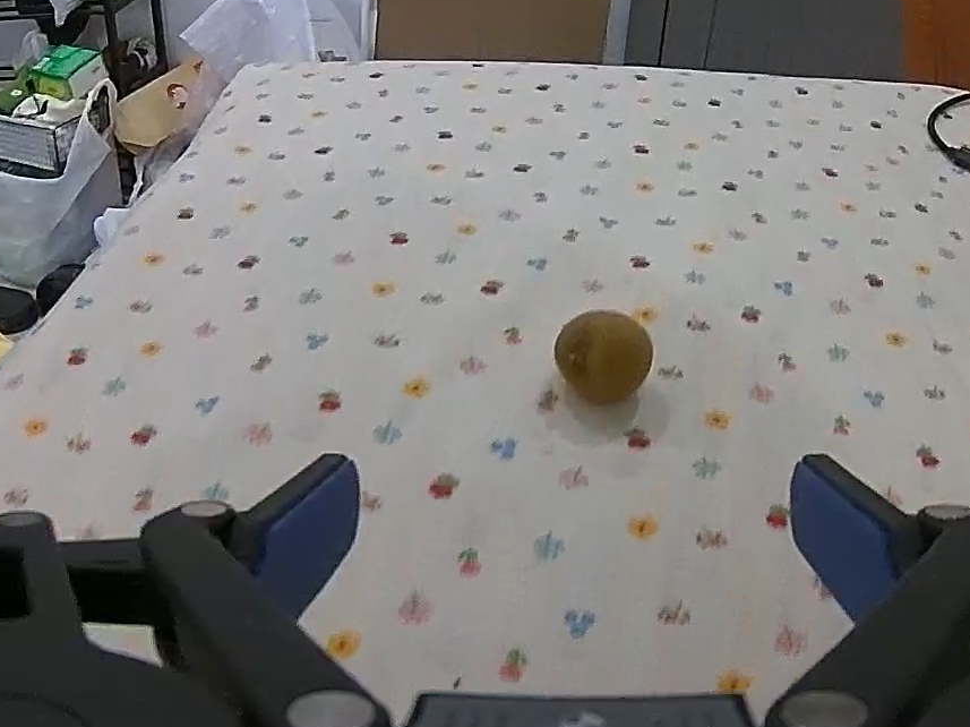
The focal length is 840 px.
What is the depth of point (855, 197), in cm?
36.0
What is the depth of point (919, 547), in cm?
10.0
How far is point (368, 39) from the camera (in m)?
1.58
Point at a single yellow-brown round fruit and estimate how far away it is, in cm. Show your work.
Location: (604, 356)
Endpoints: (554, 359), (653, 359)
Apparent span = 653 - 554 = 99 px
Actual span ~ 2.8 cm
Depth = focal length * actual span / apparent span = 840 * 2.8 / 99 = 23.8 cm
